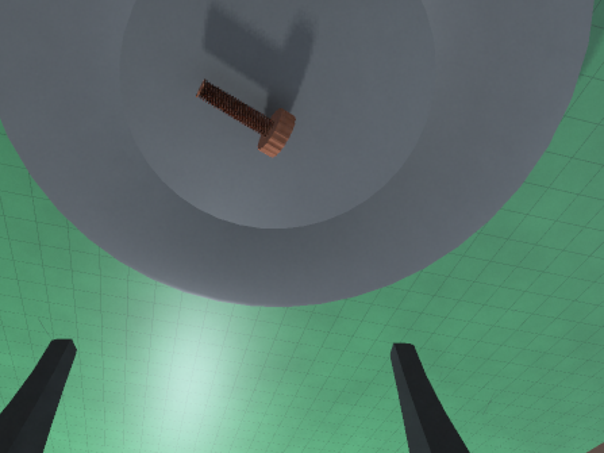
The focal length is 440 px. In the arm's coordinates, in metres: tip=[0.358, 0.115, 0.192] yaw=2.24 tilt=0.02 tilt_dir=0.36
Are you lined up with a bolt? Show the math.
Bolt: pixel (268, 129)
Going straight down, the gripper lands at: (249, 154)
Error right in the picture ≈ 0.009 m
Error up in the picture ≈ 0.018 m
Picture right, in the arm's axes = (cos(yaw), sin(yaw)) = (cos(2.24), sin(2.24)) = (-0.620, 0.784)
Picture up, in the arm's axes = (-sin(yaw), cos(yaw)) = (-0.784, -0.620)
Move = error right × picture right + error up × picture up = 0.009 × (-0.620, 0.784) + 0.018 × (-0.784, -0.620) = (-0.020, -0.004) m
Target = tip + move = (0.358, 0.115) + (-0.020, -0.004) = (0.338, 0.111) m
Distance to move = √((-0.020)² + (-0.004)²) = 0.02040 m
Lined up (within 0.02 m)? 0.02040 ≥ 0.02, so no
